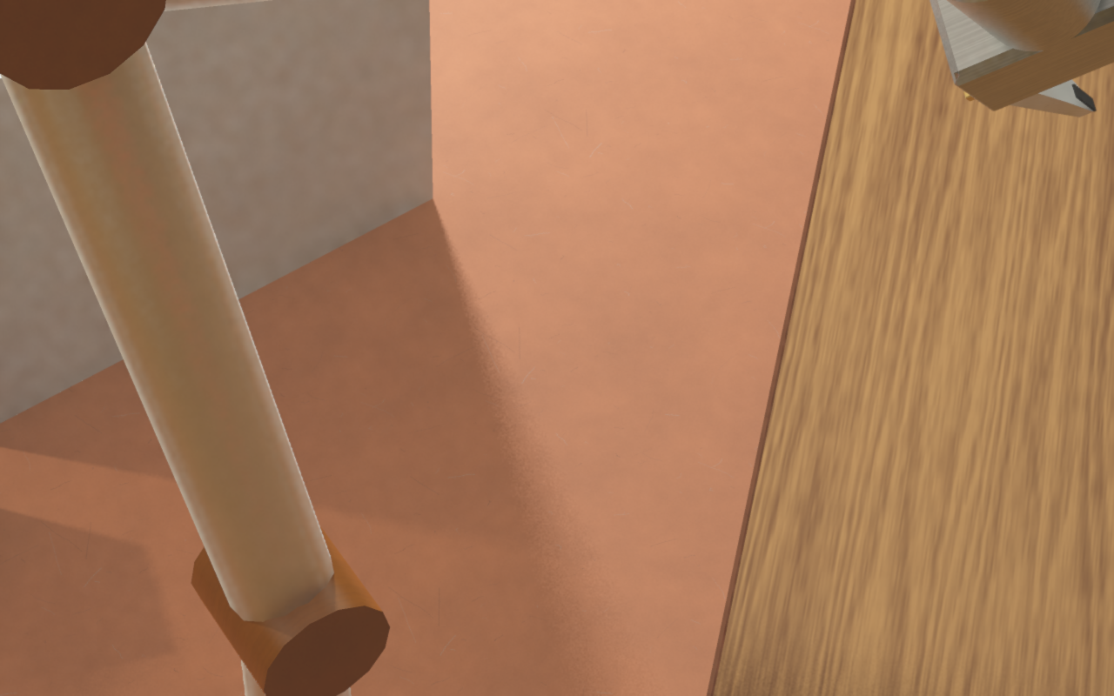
Operator: Distance, the surface at (938, 311) to the surface at (270, 38)? Answer in feet.
Robot: 4.0 feet.
Operator: Distance, the surface at (624, 52) to the surface at (83, 293)? Answer in feet.
Robot: 1.3 feet.
Operator: Distance, the surface at (497, 143) to the surface at (631, 448)? Answer in feet.
Robot: 0.8 feet.
Operator: From the camera's point of view, is the surface at (631, 448) or the surface at (938, 311) farther away?
Robot: The surface at (938, 311).
Operator: Checking: how far is the surface at (497, 143) from my camera right now? Answer in feet.
Robot: 4.7 feet.
Operator: Checking: how far is the surface at (270, 38) from my camera right now? Answer in feet.
Robot: 4.1 feet.
